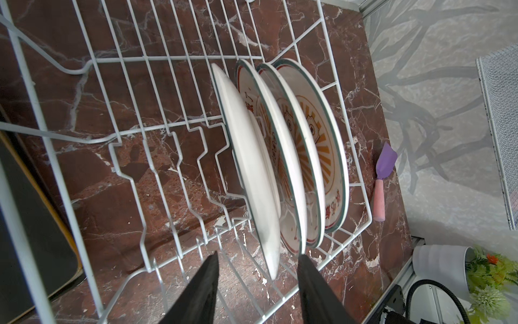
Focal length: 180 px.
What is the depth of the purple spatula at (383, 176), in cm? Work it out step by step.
Actual size ≈ 20.2 cm
Opposite edges: (375, 220), (389, 145)
Size in pixels = √((389 − 375)² + (220 − 145)²) = 76 px
Depth = focal length × actual size ÷ size in pixels = 180 × 20.2 ÷ 76 = 47.8 cm
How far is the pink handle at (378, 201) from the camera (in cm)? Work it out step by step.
Actual size ≈ 10.5 cm
Opposite edges: (378, 179), (378, 221)
Size in pixels = 221 − 179 = 42 px
Depth = focal length × actual size ÷ size in pixels = 180 × 10.5 ÷ 42 = 45.0 cm
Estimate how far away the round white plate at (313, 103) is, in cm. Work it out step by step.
Actual size ≈ 13.4 cm
Opposite edges: (295, 61), (344, 219)
Size in pixels = √((344 − 295)² + (219 − 61)²) = 165 px
Depth = focal length × actual size ÷ size in pixels = 180 × 13.4 ÷ 165 = 14.6 cm
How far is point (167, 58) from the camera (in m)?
0.254
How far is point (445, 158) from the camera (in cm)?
52.1
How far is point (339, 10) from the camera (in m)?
0.482
